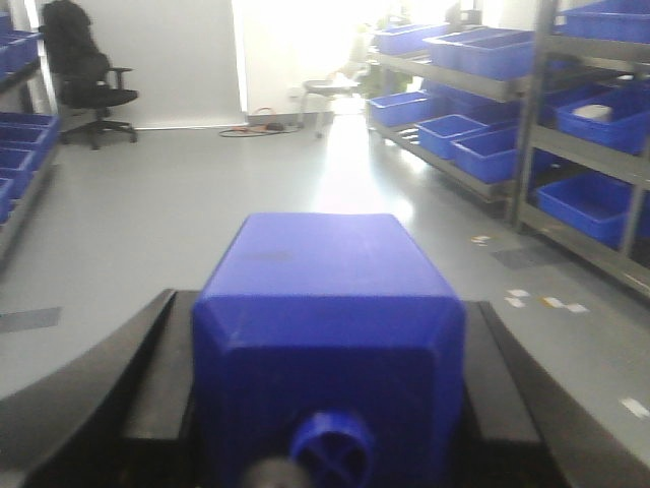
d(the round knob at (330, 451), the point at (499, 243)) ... 9 ft.
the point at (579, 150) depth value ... 7 ft.
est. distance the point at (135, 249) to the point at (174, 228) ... 1 ft.
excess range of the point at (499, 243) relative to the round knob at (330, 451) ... 8 ft.
